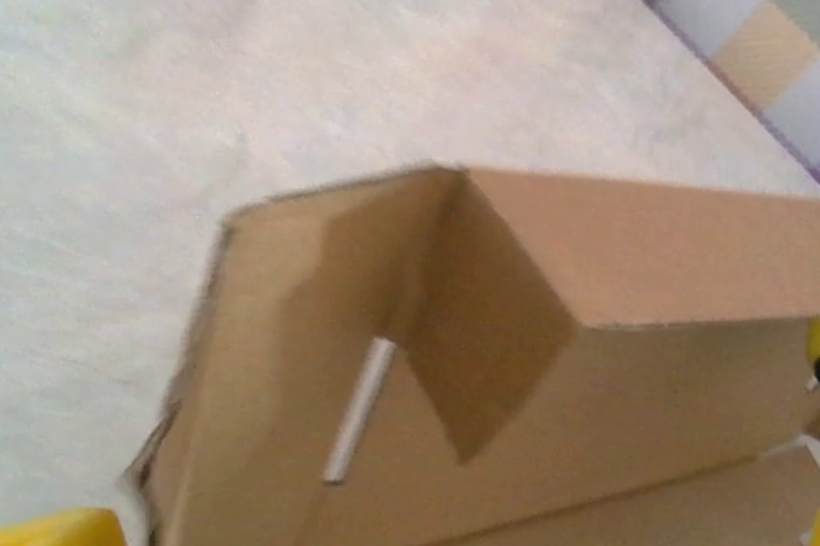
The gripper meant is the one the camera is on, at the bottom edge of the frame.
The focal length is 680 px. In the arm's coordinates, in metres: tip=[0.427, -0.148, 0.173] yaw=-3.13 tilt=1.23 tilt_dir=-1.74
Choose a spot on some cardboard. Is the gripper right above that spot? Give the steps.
Cardboard: pixel (561, 519)
Spot straight below the gripper: below the picture
Error right in the picture ≈ 0.127 m
Error up in the picture ≈ 0.087 m
Picture right, in the arm's axes = (cos(yaw), sin(yaw)) = (cos(-3.13), sin(-3.13)) = (-1.000, -0.012)
Picture up, in the arm's axes = (-sin(yaw), cos(yaw)) = (0.012, -1.000)
Move = error right * picture right + error up * picture up = 0.127 * (-1.000, -0.012) + 0.087 * (0.012, -1.000) = (-0.126, -0.089) m
Goal = tip + move = (0.427, -0.148) + (-0.126, -0.089) = (0.301, -0.237) m
Length of the move = sqrt((-0.126)^2 + (-0.089)^2) = 0.154 m
Lined up (within 0.02 m)? 0.154 >= 0.02, so no
